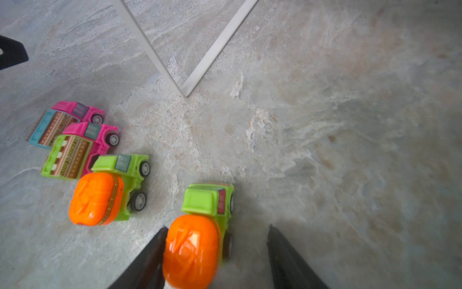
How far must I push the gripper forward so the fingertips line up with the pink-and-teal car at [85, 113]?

8.5 cm.

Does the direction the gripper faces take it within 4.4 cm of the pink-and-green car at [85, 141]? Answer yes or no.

No.

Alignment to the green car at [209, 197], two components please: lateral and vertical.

Left 0.4 cm, then up 2.5 cm.

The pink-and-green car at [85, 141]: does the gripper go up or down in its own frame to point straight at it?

Up.

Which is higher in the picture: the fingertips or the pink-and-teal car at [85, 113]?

The pink-and-teal car at [85, 113].

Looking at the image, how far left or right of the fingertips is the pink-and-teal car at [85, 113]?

Left 12.0 cm.

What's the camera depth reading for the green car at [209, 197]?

8.6 cm.

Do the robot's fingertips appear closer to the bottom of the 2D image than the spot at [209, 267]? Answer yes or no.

No.

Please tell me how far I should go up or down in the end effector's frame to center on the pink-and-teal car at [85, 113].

Up 4.3 cm.

